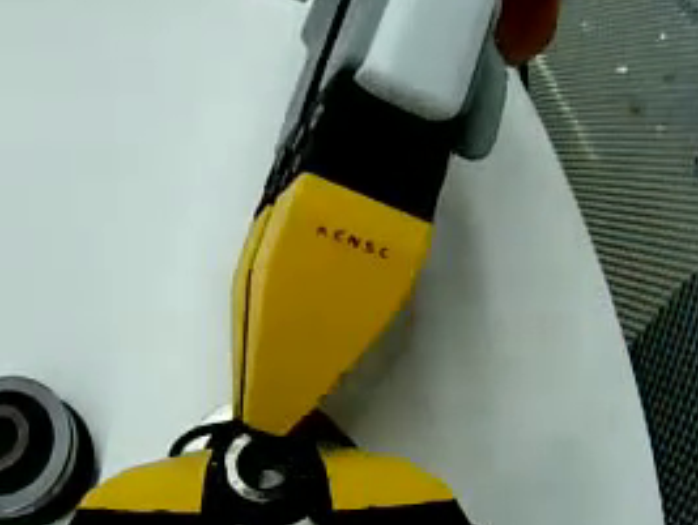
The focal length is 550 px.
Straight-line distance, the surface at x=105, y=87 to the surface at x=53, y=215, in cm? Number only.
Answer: 9.6
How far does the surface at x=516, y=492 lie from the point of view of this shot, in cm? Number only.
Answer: 14.4
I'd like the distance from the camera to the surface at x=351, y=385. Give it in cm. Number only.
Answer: 16.3
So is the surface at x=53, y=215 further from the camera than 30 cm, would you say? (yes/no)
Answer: No
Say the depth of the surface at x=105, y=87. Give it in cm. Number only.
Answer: 25.8
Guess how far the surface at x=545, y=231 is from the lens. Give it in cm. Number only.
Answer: 20.9
